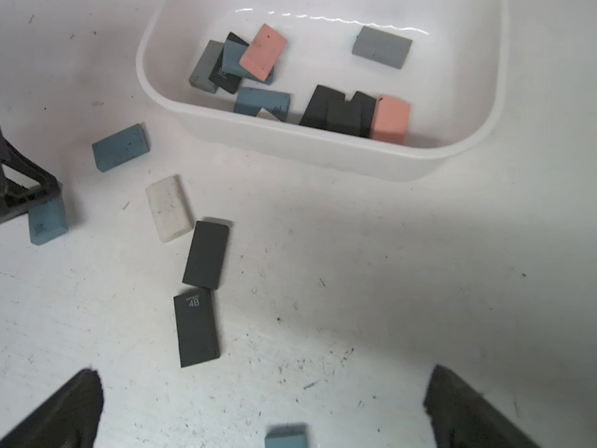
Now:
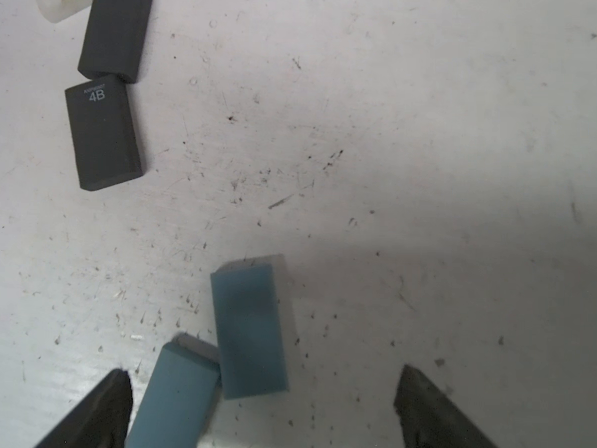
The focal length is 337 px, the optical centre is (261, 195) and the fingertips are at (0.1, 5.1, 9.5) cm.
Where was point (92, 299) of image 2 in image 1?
out of view
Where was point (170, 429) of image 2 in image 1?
out of view
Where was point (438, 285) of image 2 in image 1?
out of view
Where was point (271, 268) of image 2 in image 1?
[305, 435]
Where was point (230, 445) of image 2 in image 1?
out of view
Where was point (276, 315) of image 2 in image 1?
out of view
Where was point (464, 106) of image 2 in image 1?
[436, 322]
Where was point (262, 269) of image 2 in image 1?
[300, 435]
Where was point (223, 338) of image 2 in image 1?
out of view
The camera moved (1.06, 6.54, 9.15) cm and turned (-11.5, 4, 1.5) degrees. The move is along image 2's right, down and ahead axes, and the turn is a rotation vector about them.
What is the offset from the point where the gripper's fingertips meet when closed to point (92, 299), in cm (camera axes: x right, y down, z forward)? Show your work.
Match in image 1: out of view, so can't triangulate
Depth by eye ≈ 14.6 cm
Right of the camera ≈ -7.4 cm
Down from the camera ≈ 4.2 cm
From the fingertips = (right, down, depth) − fingertips = (-7.4, 4.2, 14.6) − (0.1, 5.1, 9.5) = (-7.5, -0.9, 5.1) cm
Would the fingertips close on that exact spot? no
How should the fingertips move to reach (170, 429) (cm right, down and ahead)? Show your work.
Match in image 1: out of view, so can't triangulate
Depth by eye ≈ 12.7 cm
Right of the camera ≈ -3.4 cm
Down from the camera ≈ 8.3 cm
From the fingertips = (right, down, depth) − fingertips = (-3.4, 8.3, 12.7) − (0.1, 5.1, 9.5) = (-3.5, 3.2, 3.2) cm
Would the fingertips close on that exact spot? no
